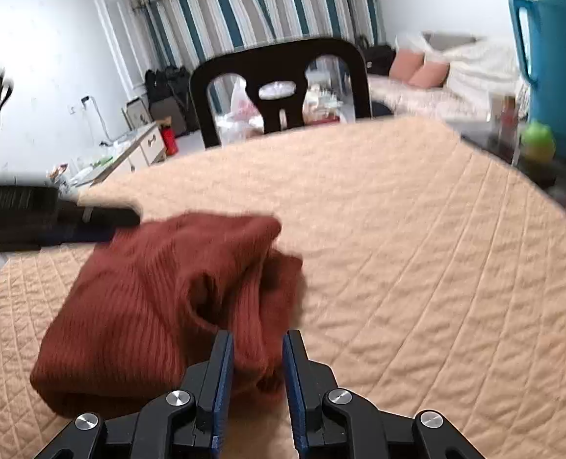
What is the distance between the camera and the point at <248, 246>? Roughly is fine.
8 in, roughly.
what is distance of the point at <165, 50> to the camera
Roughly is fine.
Estimated at 131 in.
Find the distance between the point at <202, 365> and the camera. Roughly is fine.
4 in from the camera.
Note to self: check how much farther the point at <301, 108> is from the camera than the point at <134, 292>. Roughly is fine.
About 18 in further away.
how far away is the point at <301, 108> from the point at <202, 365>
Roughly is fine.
25 in or so.
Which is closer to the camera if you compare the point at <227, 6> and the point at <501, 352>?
The closer one is the point at <501, 352>.
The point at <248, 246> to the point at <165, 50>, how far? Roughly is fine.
It comes to 168 in.
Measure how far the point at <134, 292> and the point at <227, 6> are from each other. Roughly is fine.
165 in or so.
